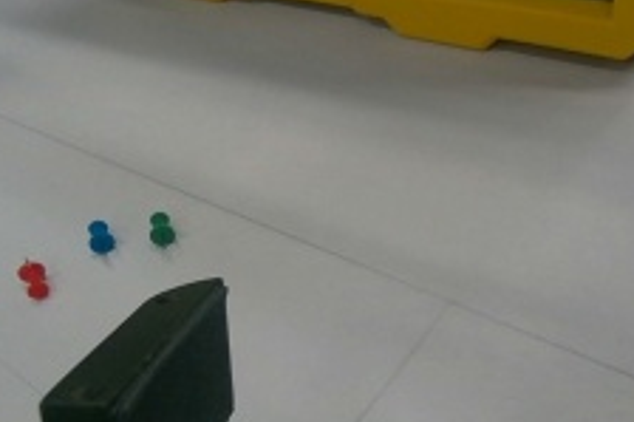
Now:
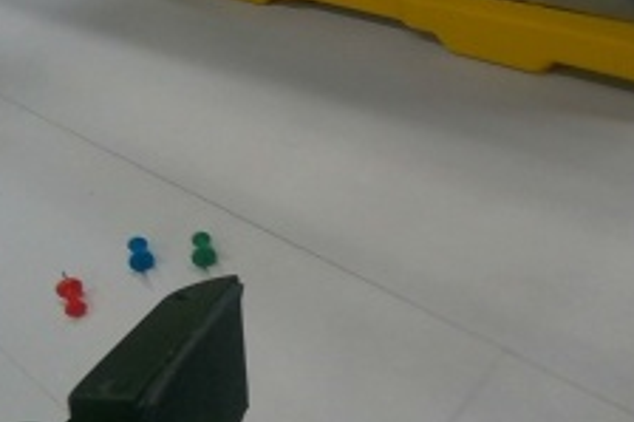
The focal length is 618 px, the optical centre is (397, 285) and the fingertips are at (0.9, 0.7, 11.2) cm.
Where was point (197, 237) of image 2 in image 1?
[155, 217]
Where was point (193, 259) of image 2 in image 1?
[152, 238]
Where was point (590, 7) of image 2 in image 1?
out of view
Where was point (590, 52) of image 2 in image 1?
[528, 25]
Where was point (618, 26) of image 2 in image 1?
out of view
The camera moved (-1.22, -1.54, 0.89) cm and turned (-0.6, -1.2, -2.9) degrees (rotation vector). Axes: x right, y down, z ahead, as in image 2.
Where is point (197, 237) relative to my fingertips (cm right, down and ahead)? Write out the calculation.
Match in image 1: (155, 217)
Lens distortion: small
Corrected for the turn = (155, 217) rotated by (0.6, 1.2, 2.9) degrees = (173, 199)
Disparity in y = 199 - 237 = -38 px
Pixels from centre = 199 - 285 = -86 px
Depth = (focal length * move down - pixels from centre * move ahead) / disparity = (618 * (-1.54) - (-86) * 0.89) / (-38) = (-951.72 - (-76.54)) / (-38) = -875.18 / (-38) = 23.0 cm
Right of the camera = (x - centre x) * depth / focal length = (197 - 397) * 23.0 / 618 = -7.4 cm
Down from the camera = (y - centre y) * depth / focal length = (237 - 285) * 23.0 / 618 = -1.8 cm
From the fingertips = (right, down, depth) - fingertips = (-7.4, -1.8, 23.0) - (0.9, 0.7, 11.2) = (-8.3, -2.5, 11.8) cm
Between the fingers? no
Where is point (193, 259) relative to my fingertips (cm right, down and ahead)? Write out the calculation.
Match in image 1: (152, 238)
Lens distortion: small
Corrected for the turn = (152, 238) rotated by (0.6, 1.2, 2.9) degrees = (169, 220)
Disparity in y = 220 - 259 = -39 px
Pixels from centre = 220 - 285 = -65 px
Depth = (focal length * move down - pixels from centre * move ahead) / disparity = (618 * (-1.54) - (-65) * 0.89) / (-39) = (-951.72 - (-57.85)) / (-39) = -893.87 / (-39) = 22.9 cm
Right of the camera = (x - centre x) * depth / focal length = (193 - 397) * 22.9 / 618 = -7.6 cm
Down from the camera = (y - centre y) * depth / focal length = (259 - 285) * 22.9 / 618 = -1.0 cm
From the fingertips = (right, down, depth) - fingertips = (-7.6, -1.0, 22.9) - (0.9, 0.7, 11.2) = (-8.5, -1.7, 11.7) cm
Between the fingers? no
